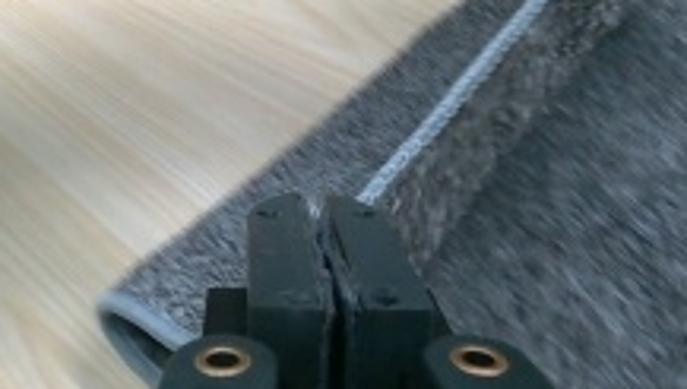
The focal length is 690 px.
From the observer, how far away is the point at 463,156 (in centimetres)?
21.0

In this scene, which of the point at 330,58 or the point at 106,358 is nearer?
the point at 106,358

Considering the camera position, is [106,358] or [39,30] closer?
[106,358]

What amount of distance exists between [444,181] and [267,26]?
0.133m

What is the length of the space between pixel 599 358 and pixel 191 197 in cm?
13.2

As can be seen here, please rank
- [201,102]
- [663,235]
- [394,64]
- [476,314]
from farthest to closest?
[394,64], [201,102], [663,235], [476,314]

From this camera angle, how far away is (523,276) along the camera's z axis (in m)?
0.218

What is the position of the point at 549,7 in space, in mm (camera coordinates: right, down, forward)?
(64, -60, 231)

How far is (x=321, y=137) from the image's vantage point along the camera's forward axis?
0.252m

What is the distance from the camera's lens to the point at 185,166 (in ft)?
0.783

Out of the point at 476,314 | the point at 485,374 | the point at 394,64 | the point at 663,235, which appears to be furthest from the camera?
the point at 394,64

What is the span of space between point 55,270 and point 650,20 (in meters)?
0.266

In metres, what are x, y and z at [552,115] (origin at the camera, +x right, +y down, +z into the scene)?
(0.077, -0.029, 0.270)

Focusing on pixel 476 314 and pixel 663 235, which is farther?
pixel 663 235

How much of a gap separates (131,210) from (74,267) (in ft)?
0.091

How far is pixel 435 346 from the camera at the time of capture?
75mm

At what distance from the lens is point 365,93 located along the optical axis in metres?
0.271

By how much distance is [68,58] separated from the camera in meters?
0.275

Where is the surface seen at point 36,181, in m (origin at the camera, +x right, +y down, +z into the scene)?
(-0.107, -0.004, 0.227)

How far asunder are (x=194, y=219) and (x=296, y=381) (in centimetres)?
15.1

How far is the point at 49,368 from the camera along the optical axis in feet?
0.593

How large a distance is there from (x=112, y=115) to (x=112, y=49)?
0.043m

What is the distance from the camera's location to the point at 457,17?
1.018 feet
